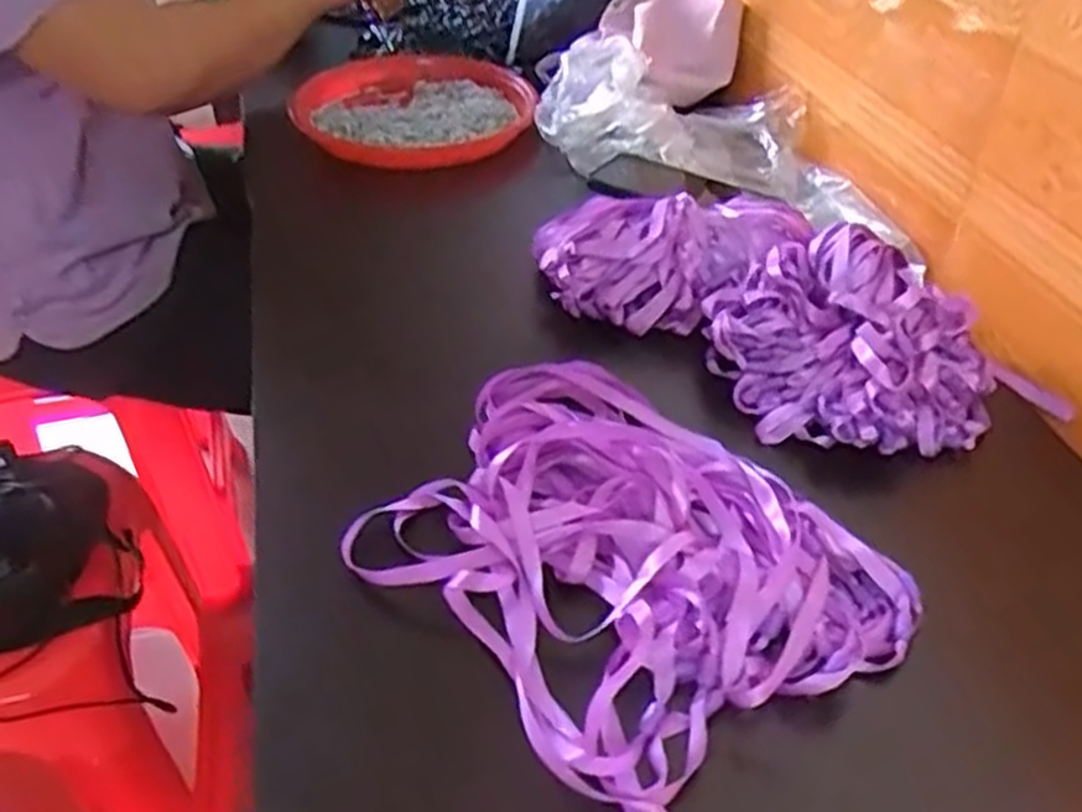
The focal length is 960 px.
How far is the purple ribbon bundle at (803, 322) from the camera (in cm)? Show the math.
Edges: (535, 236), (1072, 412)
Actual size ≈ 38.7 cm
Apparent size = √((1072 - 535)² + (412 - 236)²) = 565 px
Depth = focal length · actual size / apparent size = 960 · 38.7 / 565 = 65.8 cm
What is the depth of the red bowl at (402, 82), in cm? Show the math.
Edges: (288, 112), (534, 112)
Actual size ≈ 24.9 cm
Apparent size = 534 - 288 = 246 px
Depth = focal length · actual size / apparent size = 960 · 24.9 / 246 = 97.2 cm
